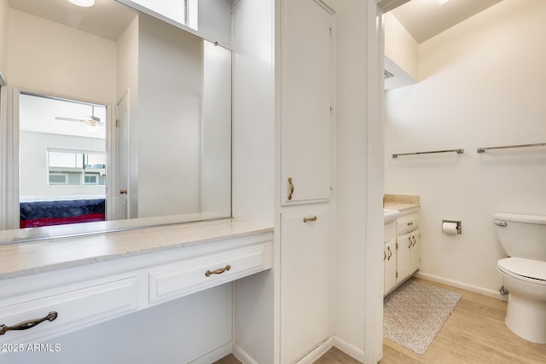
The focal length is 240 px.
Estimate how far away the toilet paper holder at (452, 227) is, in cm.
236.7
